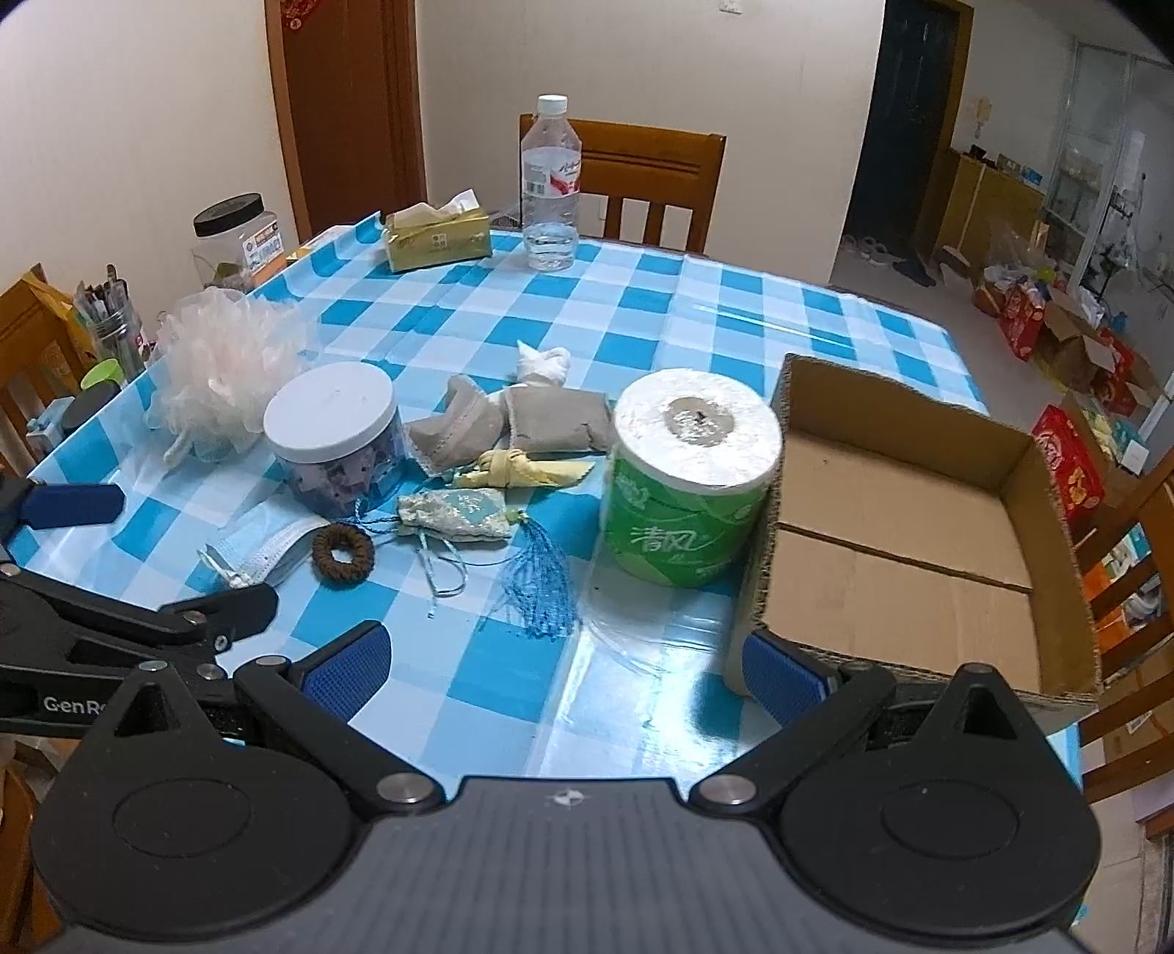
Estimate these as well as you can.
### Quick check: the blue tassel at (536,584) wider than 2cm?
Yes

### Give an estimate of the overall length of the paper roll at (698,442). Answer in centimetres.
12.9

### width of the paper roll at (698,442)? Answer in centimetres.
8.5

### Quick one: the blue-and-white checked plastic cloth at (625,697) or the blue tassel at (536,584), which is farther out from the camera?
blue tassel

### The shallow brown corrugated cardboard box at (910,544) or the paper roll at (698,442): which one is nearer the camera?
paper roll

